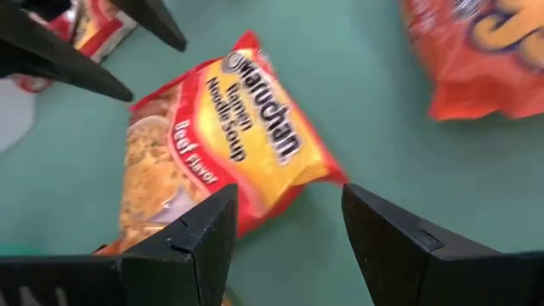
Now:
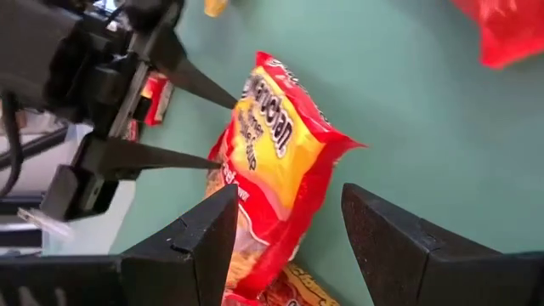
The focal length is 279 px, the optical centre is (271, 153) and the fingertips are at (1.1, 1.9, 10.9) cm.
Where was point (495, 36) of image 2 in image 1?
[446, 95]
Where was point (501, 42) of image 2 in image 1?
[448, 101]
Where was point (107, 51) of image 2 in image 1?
out of view
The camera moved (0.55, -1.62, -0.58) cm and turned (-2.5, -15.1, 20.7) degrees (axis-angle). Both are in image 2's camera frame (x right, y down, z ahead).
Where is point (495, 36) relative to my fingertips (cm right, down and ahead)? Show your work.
Match in image 1: (446, 95)
Lens distortion: small
Without the rotation = (446, 95) rotated by (2.5, 15.1, -20.7) degrees = (528, -21)
Parallax in y = -21 - 36 = -57 px
Pixels from centre = -21 - 153 = -174 px
Depth = (focal length · move down - pixels from centre · move ahead) / parallax = (279 · (-1.62) - (-174) · (-0.58)) / (-57) = (-451.98 - 100.92) / (-57) = -552.9 / (-57) = 9.7 cm
Right of the camera ≈ 7.9 cm
Down from the camera ≈ -4.2 cm
Offset = (right, down, depth) - fingertips = (7.9, -4.2, 9.7) - (1.1, 1.9, 10.9) = (6.8, -6.1, -1.2) cm
Would closing now pinch that exact spot? no
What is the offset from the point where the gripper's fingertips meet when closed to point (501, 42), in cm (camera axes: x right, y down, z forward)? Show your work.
Match in image 1: (448, 101)
Lens distortion: small
Without the rotation = (448, 101) rotated by (2.5, 15.1, -20.7) degrees = (534, -15)
Parallax in y = -15 - 42 = -57 px
Pixels from centre = -15 - 153 = -168 px
Depth = (focal length · move down - pixels from centre · move ahead) / parallax = (279 · (-1.62) - (-168) · (-0.58)) / (-57) = (-451.98 - 97.44) / (-57) = -549.42 / (-57) = 9.6 cm
Right of the camera ≈ 8.1 cm
Down from the camera ≈ -3.9 cm
Offset = (right, down, depth) - fingertips = (8.1, -3.9, 9.6) - (1.1, 1.9, 10.9) = (7.0, -5.8, -1.3) cm
Would closing now pinch that exact spot? no
